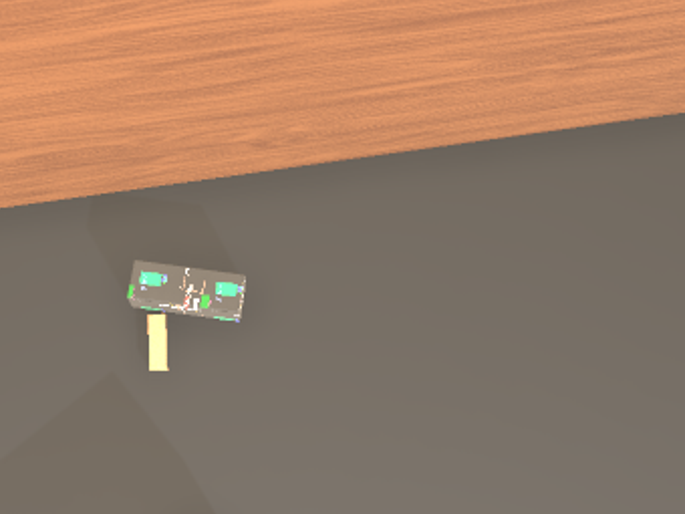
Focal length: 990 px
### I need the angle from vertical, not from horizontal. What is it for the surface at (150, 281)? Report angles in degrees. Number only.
90

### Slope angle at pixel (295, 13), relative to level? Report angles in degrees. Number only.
90

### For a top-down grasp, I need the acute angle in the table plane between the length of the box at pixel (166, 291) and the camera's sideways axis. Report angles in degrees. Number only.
7

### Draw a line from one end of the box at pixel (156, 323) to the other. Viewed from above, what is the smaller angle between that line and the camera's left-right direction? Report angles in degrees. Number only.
86

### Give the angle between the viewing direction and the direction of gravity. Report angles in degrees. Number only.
17

